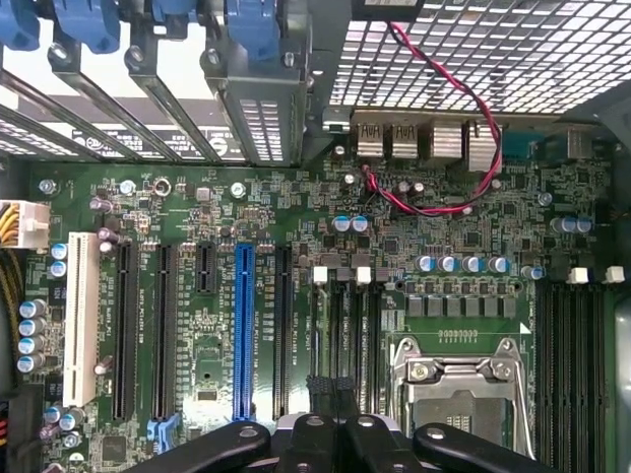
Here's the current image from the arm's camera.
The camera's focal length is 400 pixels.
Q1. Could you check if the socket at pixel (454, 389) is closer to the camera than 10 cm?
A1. nope

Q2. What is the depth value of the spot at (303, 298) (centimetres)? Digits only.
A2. 21.7

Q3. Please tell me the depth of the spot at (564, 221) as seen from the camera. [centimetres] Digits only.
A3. 21.9

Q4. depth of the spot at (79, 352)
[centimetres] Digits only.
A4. 19.6

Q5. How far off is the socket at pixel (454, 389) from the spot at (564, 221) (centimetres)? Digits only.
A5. 11.0

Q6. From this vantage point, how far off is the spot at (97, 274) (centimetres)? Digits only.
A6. 20.7

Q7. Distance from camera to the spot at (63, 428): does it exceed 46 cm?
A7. nope

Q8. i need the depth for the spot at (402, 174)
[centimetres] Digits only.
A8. 22.2

